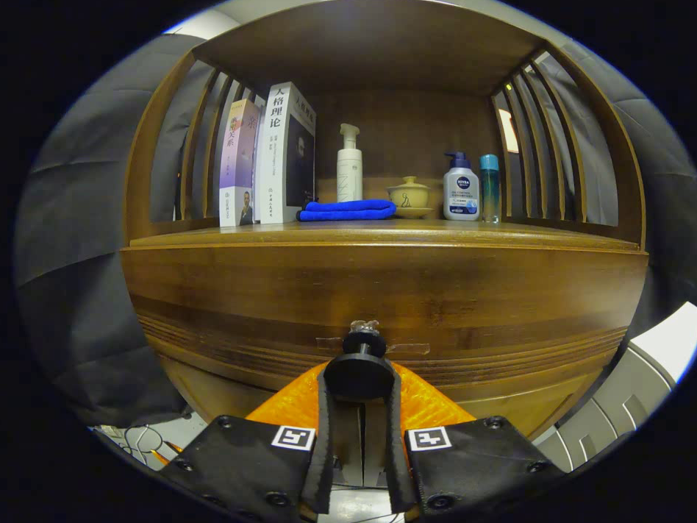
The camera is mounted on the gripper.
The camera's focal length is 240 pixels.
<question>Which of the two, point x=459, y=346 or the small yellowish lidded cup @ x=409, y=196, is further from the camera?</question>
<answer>small yellowish lidded cup @ x=409, y=196</answer>
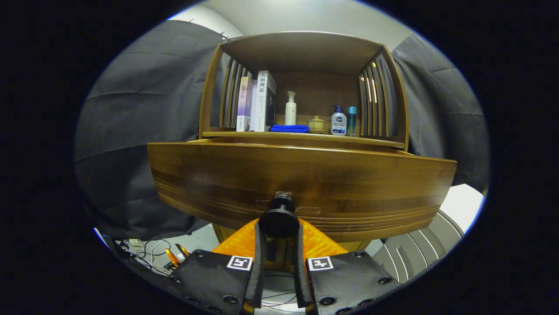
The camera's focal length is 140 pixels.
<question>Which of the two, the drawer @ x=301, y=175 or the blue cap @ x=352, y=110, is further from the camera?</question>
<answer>blue cap</answer>
